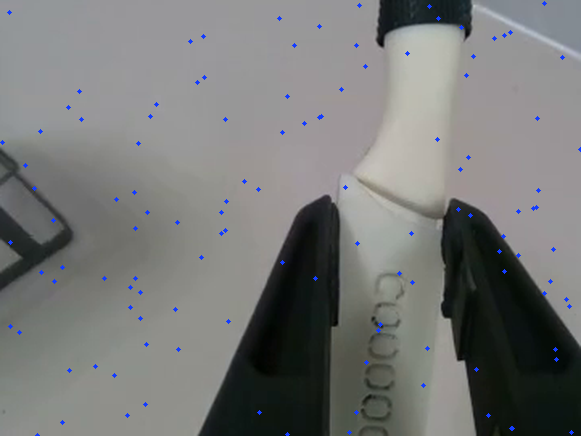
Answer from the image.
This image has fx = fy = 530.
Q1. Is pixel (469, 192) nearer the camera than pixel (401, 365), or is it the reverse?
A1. Pixel (401, 365).

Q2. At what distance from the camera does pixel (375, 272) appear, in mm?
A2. 119 millimeters.

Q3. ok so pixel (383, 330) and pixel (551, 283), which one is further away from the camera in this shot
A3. Pixel (551, 283).

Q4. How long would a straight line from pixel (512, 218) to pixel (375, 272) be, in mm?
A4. 315 millimeters.

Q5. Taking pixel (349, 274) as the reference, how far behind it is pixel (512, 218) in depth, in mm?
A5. 274 millimeters.

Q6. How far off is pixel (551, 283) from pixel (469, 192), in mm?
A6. 99 millimeters.

